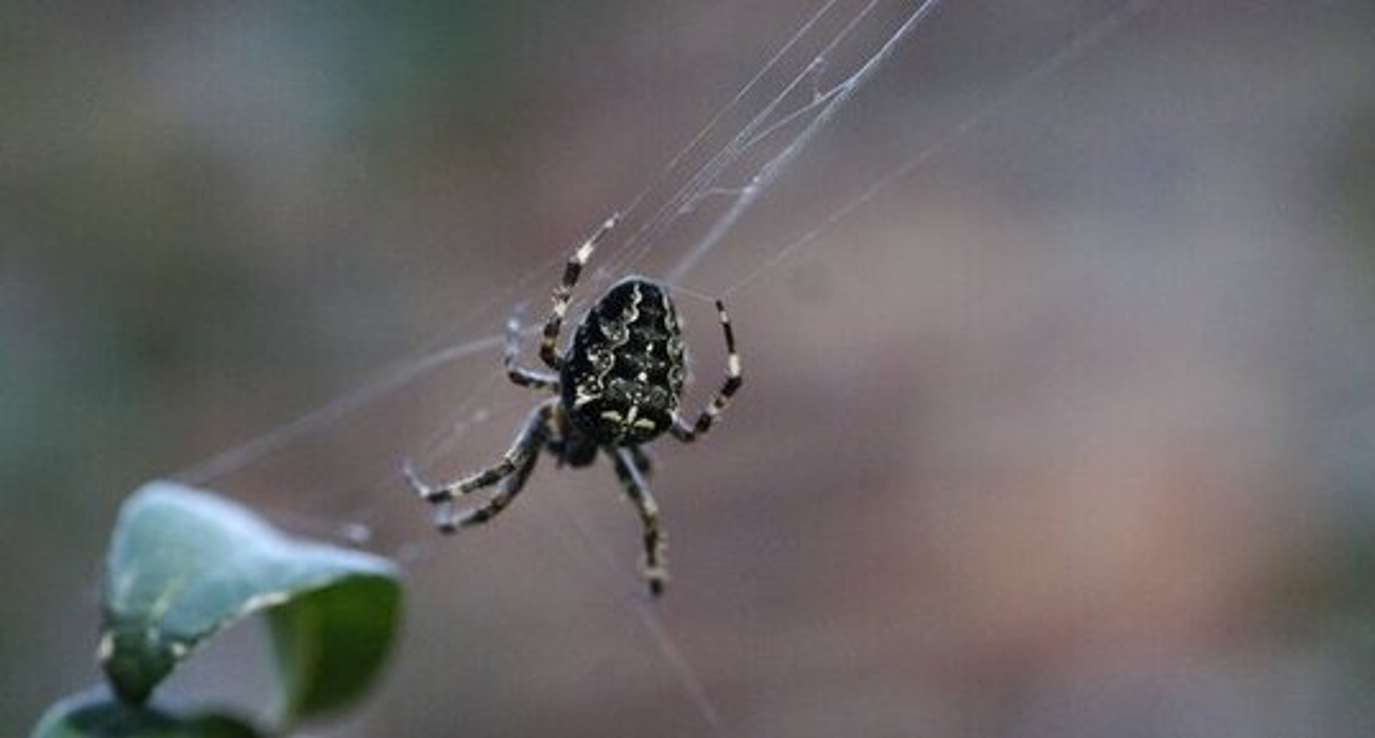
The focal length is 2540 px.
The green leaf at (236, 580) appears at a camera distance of 162 mm.
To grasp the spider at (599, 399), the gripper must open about 21 mm.
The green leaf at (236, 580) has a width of 14 mm.
